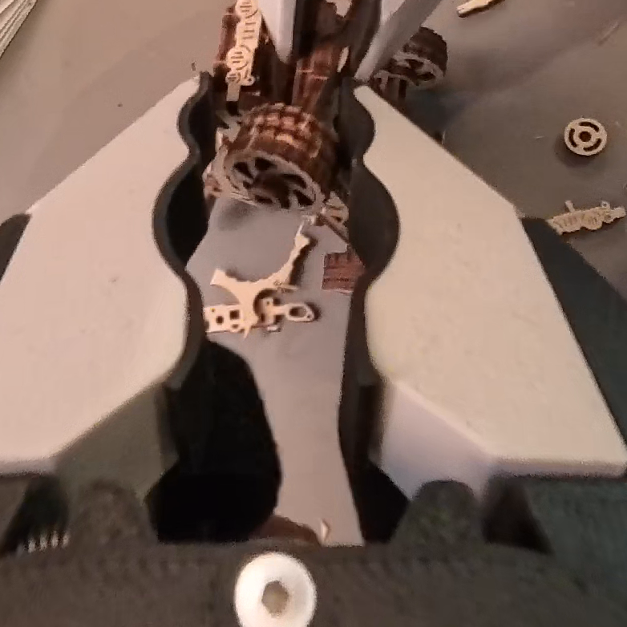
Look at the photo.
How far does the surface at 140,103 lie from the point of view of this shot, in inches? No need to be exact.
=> 10 inches.
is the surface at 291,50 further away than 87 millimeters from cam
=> Yes.
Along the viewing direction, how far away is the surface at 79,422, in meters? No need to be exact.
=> 0.07 meters.
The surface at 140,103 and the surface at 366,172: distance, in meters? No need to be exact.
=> 0.18 meters.
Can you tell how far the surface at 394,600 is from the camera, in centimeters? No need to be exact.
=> 6 centimeters.
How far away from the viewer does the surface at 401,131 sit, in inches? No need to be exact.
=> 4 inches.
